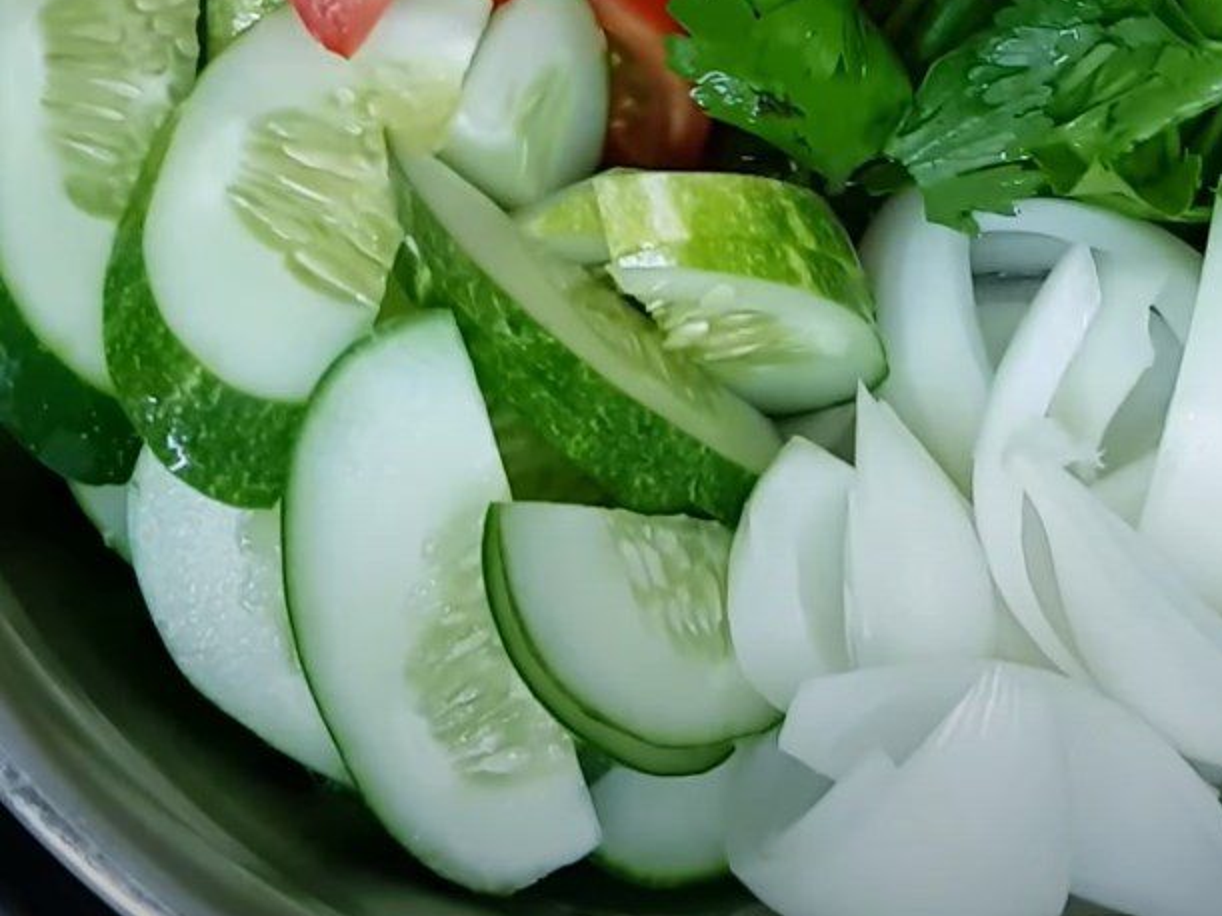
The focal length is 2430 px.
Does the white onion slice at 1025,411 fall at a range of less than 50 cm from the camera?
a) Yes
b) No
a
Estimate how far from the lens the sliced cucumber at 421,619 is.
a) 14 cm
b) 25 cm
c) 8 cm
b
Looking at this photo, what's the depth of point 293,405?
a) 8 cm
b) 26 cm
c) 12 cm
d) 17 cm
b
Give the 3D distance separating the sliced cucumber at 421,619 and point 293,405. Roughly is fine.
3 cm
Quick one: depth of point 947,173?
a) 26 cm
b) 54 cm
a
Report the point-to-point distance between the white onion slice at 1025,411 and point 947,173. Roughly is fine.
3 cm
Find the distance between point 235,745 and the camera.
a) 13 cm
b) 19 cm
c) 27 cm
c
